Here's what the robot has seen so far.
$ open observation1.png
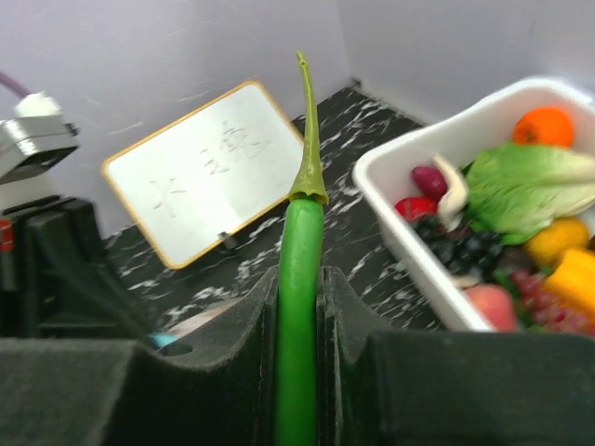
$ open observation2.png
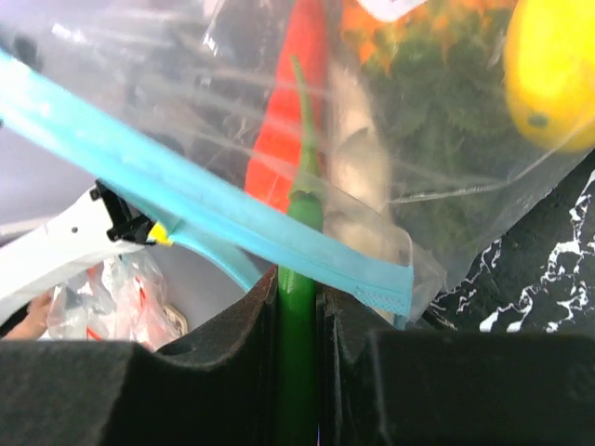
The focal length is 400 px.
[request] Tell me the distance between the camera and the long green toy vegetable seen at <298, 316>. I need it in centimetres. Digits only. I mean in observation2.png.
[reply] 11.2
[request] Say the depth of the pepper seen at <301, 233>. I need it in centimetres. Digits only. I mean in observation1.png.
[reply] 12.6
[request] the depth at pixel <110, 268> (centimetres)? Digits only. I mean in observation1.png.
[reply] 30.3
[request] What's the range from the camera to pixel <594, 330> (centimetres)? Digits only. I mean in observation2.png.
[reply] 23.7
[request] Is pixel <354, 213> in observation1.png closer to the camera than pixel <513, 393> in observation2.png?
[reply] no
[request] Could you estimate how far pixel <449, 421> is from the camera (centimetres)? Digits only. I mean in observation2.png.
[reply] 2.9
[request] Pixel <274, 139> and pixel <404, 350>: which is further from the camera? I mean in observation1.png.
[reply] pixel <274, 139>
